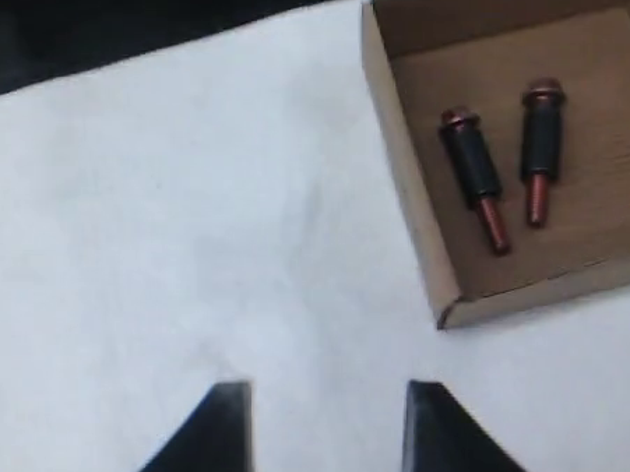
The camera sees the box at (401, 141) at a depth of 30.1 centimetres.
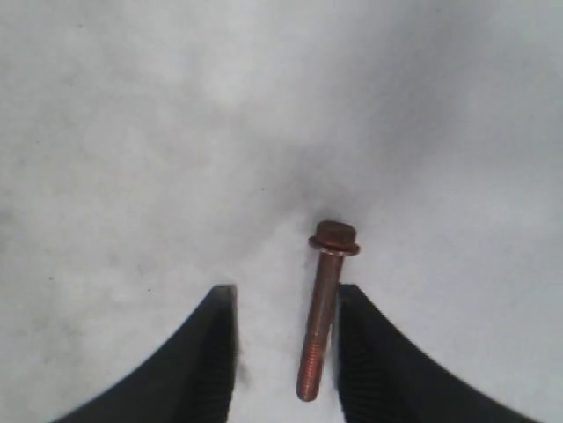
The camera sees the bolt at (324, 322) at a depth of 17.4 centimetres.
